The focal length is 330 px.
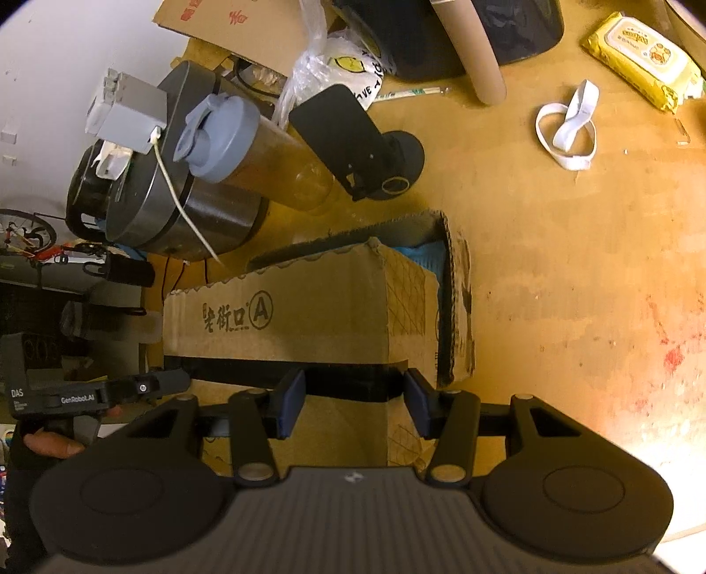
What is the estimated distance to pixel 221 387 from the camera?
0.18 meters

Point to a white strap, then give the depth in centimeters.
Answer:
[569, 128], 22.2 centimeters

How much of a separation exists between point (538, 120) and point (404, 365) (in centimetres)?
28.4

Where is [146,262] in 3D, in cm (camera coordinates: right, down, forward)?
(-49.0, -8.6, 67.6)

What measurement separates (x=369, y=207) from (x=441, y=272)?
12.6 centimetres

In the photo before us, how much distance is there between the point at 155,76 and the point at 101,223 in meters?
0.47

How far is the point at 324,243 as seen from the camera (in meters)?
0.30

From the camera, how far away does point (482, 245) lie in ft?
0.95

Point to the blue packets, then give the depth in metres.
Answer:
(423, 254), 0.299 metres

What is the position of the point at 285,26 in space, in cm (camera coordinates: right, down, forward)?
(-10.1, -41.9, 37.0)

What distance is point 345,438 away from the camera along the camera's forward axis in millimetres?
130

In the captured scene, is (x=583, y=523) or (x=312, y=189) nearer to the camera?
(x=583, y=523)

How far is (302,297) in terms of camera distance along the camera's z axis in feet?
0.48

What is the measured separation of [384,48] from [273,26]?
8.88 inches

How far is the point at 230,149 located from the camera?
0.25 m

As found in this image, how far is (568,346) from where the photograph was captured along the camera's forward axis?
23.5 centimetres

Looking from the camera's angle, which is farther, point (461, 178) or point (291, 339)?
point (461, 178)

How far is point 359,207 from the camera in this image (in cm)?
37.1

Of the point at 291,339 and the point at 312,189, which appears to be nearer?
the point at 291,339
